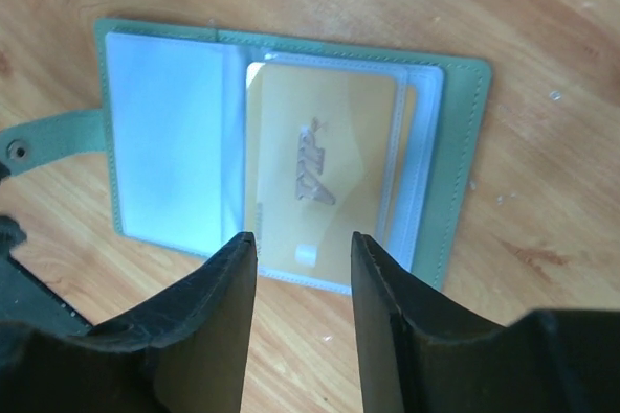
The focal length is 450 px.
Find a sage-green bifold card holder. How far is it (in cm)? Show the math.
Pixel: (295, 140)
Edges: (6, 128), (467, 182)
Apparent span = √((467 - 6)² + (182 - 128)²) = 464 px
Real span ≈ 17.3 cm
Depth = focal length · real span / apparent span = 450 · 17.3 / 464 = 16.8 cm
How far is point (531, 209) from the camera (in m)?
0.16
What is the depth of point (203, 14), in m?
0.18
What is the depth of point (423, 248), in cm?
17.7
